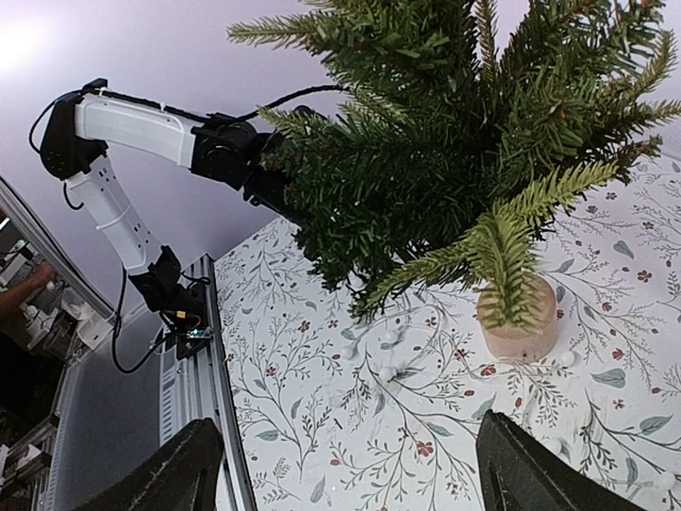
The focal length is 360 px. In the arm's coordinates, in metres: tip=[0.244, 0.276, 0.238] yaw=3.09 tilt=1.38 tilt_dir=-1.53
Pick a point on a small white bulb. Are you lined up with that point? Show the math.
Small white bulb: pixel (386, 373)
Spot straight below the gripper: below the picture
Offset right in the picture ~ -0.059 m
Offset up in the picture ~ 0.177 m
Picture right, in the arm's axes = (cos(yaw), sin(yaw)) = (cos(3.09), sin(3.09)) = (-0.999, 0.052)
Picture up, in the arm's axes = (-sin(yaw), cos(yaw)) = (-0.052, -0.999)
Move = offset right * picture right + offset up * picture up = -0.059 * (-0.999, 0.052) + 0.177 * (-0.052, -0.999) = (0.050, -0.180) m
Target = tip + move = (0.244, 0.276) + (0.050, -0.180) = (0.294, 0.096) m
Distance to move = sqrt(0.050**2 + (-0.180)**2) = 0.187 m
Lined up (within 0.02 m)? 0.187 >= 0.02, so no
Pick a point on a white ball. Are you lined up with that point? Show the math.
White ball: pixel (566, 359)
Spot straight below the gripper: below the picture
Offset right in the picture ~ 0.120 m
Offset up in the picture ~ 0.123 m
Picture right, in the arm's axes = (cos(yaw), sin(yaw)) = (cos(3.09), sin(3.09)) = (-0.999, 0.052)
Picture up, in the arm's axes = (-sin(yaw), cos(yaw)) = (-0.052, -0.999)
Move = offset right * picture right + offset up * picture up = 0.120 * (-0.999, 0.052) + 0.123 * (-0.052, -0.999) = (-0.126, -0.117) m
Target = tip + move = (0.244, 0.276) + (-0.126, -0.117) = (0.118, 0.159) m
Distance to move = sqrt((-0.126)**2 + (-0.117)**2) = 0.172 m
Lined up (within 0.02 m)? 0.172 >= 0.02, so no
